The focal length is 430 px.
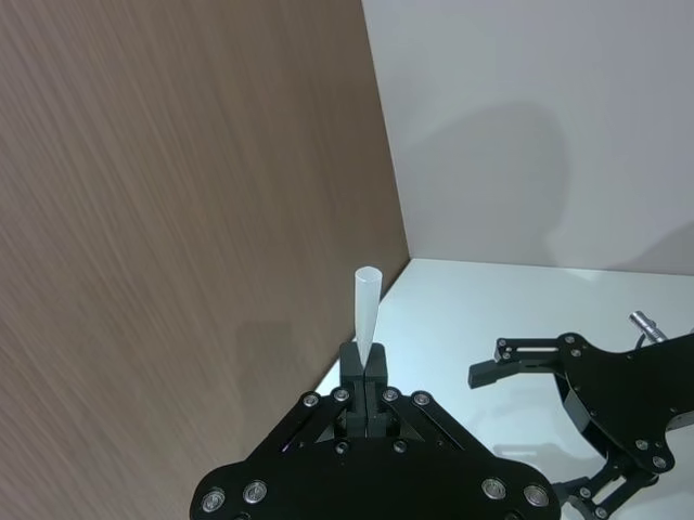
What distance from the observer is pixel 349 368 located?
163 mm

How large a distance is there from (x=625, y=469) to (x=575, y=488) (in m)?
0.03

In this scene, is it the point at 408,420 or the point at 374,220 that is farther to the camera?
the point at 374,220

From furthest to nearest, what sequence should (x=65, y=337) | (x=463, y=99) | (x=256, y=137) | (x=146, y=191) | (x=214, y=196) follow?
(x=463, y=99), (x=256, y=137), (x=214, y=196), (x=146, y=191), (x=65, y=337)

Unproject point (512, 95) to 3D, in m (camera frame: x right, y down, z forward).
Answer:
(0.214, -0.215, 0.547)

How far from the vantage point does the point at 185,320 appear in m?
0.39

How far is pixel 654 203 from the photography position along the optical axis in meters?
0.54

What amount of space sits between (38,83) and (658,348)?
418 mm

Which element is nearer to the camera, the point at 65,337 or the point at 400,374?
the point at 65,337

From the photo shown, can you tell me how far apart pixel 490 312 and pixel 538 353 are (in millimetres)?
396

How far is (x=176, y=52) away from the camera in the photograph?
360mm

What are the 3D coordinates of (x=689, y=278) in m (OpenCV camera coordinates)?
(0.468, 0.023, 0.576)

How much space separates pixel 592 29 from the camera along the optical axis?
0.46 m

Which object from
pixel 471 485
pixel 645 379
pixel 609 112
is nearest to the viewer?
pixel 471 485

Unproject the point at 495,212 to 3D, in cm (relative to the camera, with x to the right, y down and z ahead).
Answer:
(23.1, -7.7, 66.2)

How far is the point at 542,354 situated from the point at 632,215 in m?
0.42

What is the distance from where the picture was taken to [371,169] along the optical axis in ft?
2.18

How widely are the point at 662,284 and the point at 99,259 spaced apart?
2.216 ft

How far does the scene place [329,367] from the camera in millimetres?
609

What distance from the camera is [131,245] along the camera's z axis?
34.2 centimetres

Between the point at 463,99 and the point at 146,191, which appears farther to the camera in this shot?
the point at 463,99

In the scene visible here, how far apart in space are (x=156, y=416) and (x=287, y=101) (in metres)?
0.35

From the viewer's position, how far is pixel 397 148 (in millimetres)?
681
